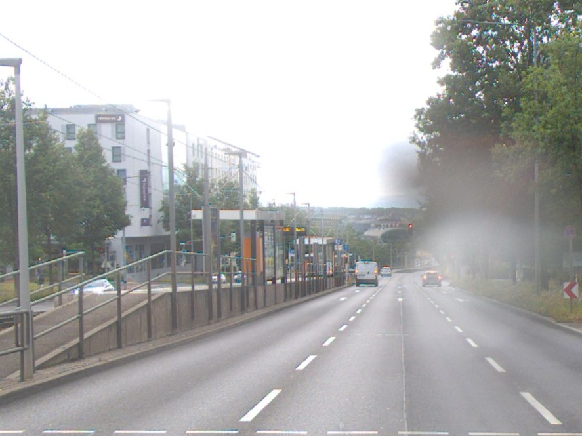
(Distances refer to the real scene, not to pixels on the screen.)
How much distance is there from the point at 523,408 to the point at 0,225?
65.8 m

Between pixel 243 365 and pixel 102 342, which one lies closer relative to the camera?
pixel 243 365

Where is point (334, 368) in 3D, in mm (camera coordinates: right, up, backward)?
(710, -2357, -17384)

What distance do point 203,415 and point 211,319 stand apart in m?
17.8

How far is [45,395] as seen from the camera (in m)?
13.9

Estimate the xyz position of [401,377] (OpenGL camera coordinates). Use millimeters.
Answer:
(1638, -2285, -15731)

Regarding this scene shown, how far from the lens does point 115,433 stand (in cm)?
1057

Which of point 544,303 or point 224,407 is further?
point 544,303

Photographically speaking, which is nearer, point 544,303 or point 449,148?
point 544,303

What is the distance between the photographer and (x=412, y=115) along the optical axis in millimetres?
46707

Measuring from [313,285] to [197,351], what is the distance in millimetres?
43479

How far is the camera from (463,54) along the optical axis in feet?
142

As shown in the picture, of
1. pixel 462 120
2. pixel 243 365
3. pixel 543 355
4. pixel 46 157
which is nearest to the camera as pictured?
pixel 243 365

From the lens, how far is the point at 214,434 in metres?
10.3

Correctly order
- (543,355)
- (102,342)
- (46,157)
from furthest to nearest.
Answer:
(46,157) → (543,355) → (102,342)

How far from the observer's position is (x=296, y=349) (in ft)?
71.7

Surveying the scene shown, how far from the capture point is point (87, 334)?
18.4 metres

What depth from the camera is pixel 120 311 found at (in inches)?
846

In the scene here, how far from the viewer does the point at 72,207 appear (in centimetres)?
8223

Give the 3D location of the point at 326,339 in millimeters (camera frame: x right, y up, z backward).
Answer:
(829, -2743, -24998)

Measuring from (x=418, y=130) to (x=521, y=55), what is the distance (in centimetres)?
715

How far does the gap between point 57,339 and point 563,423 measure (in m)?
9.96

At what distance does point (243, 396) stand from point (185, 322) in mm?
12748
